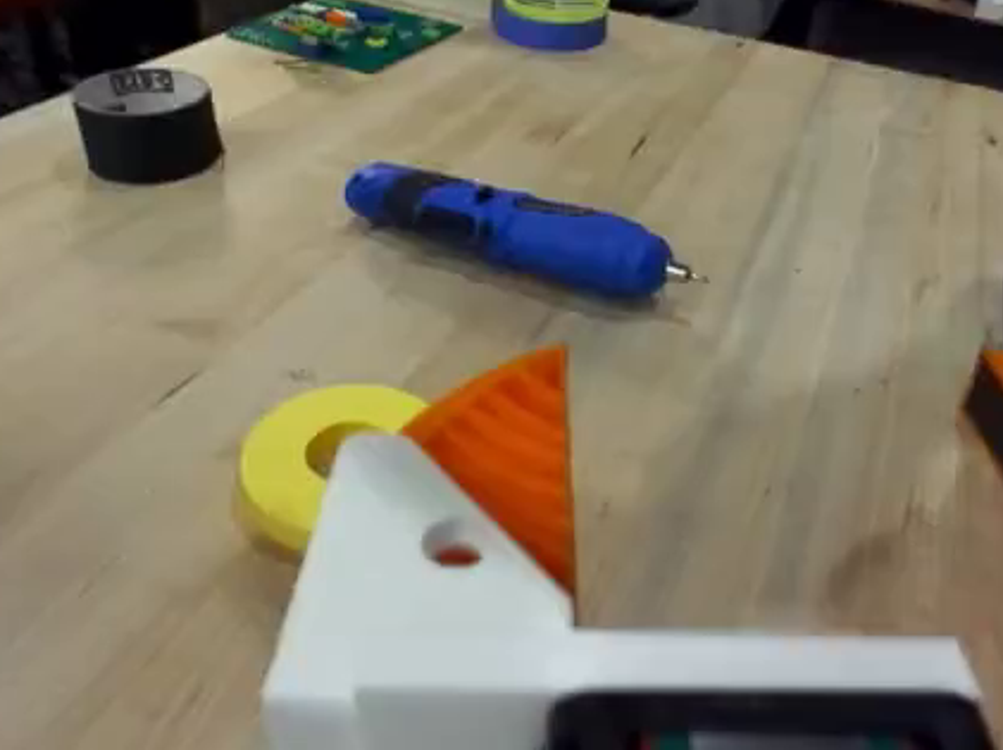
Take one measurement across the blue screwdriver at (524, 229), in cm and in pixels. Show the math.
Actual span ≈ 4.1 cm
Edges: (515, 268), (533, 199)
Span in pixels = √((533 − 515)² + (268 − 199)²) = 71 px
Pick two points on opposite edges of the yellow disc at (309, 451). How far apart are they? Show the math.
Actual span ≈ 7.9 cm
Edges: (248, 524), (365, 386)
Span in pixels = √((365 − 248)² + (524 − 386)²) = 181 px
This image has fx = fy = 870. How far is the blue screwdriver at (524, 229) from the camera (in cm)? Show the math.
Depth = focal length × actual span ÷ span in pixels = 870 × 4.1 ÷ 71 = 50.2 cm
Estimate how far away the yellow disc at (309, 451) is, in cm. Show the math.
Depth = focal length × actual span ÷ span in pixels = 870 × 7.9 ÷ 181 = 38.0 cm
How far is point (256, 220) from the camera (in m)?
0.547
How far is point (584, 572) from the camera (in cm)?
34.8
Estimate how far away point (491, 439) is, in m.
0.165
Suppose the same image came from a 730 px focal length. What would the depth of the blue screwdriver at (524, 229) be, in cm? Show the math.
Depth = focal length × actual span ÷ span in pixels = 730 × 4.1 ÷ 71 = 42.2 cm
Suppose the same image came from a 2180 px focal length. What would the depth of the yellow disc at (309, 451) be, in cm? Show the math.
Depth = focal length × actual span ÷ span in pixels = 2180 × 7.9 ÷ 181 = 95.1 cm
